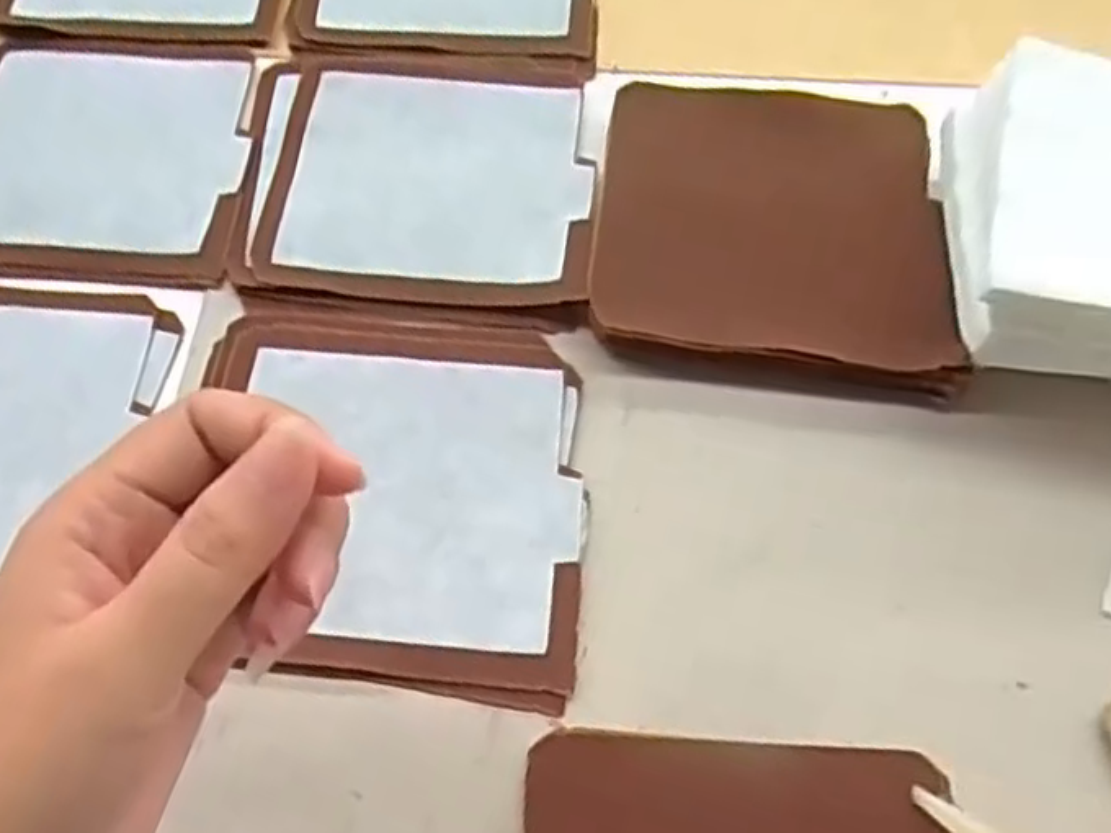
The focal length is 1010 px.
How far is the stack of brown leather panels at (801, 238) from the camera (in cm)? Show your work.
Edges: (593, 238), (947, 240)
Physical size ≈ 14.0 cm
Apparent size = √((947 - 593)² + (240 - 238)²) = 354 px
Distance = focal length × physical size / apparent size = 1010 × 14.0 / 354 = 39.9 cm
